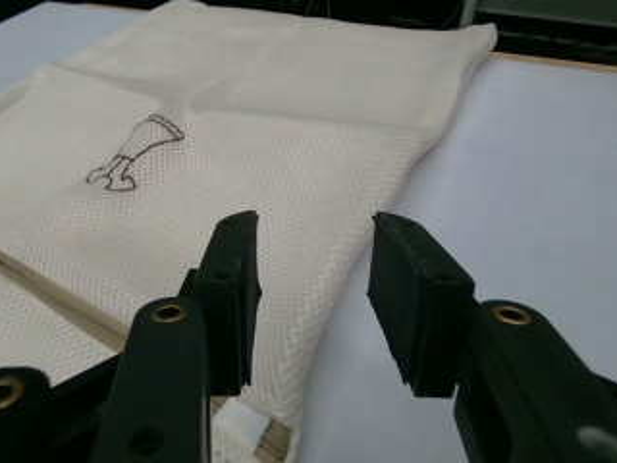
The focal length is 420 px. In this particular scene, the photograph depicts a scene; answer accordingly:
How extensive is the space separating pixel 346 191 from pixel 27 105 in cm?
30.1

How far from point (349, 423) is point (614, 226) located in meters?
0.191

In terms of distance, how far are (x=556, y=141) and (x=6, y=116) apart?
1.447ft

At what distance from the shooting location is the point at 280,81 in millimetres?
371

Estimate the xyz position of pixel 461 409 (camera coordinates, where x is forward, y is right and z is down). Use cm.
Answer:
(7.6, 2.7, 3.2)

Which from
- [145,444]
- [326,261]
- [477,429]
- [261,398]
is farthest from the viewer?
[326,261]

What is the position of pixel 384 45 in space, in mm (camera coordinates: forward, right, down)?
(409, 73, -180)

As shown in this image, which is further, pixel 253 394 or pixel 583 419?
pixel 253 394

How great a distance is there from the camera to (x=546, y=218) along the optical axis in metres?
0.255

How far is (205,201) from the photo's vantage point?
273 millimetres

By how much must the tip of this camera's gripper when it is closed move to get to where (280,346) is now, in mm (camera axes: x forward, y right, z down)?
(76, -14, 45)

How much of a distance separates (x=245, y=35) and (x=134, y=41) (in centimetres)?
12.4

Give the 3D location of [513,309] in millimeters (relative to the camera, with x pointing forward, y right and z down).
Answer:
(75, 35, 14)

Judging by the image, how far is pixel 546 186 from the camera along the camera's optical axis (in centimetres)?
27.3

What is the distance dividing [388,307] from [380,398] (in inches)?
4.27

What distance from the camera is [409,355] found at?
8.2cm

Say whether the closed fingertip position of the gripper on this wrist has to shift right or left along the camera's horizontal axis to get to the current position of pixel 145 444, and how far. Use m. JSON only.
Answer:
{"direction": "left", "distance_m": 0.020}

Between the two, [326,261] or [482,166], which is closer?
[326,261]

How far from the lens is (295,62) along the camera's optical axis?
1.291 ft

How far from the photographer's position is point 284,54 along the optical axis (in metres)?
0.407

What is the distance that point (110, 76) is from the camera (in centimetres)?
39.6

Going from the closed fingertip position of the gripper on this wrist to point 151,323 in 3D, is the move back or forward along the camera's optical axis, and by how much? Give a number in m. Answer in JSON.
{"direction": "back", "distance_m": 0.047}

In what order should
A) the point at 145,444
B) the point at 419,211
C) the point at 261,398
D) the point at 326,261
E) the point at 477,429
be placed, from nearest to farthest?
the point at 145,444 → the point at 477,429 → the point at 261,398 → the point at 326,261 → the point at 419,211

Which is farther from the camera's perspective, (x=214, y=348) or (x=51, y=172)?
(x=51, y=172)

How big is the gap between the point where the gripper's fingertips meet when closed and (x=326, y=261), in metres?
0.112

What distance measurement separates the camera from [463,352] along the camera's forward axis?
0.255ft

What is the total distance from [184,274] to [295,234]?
0.069m
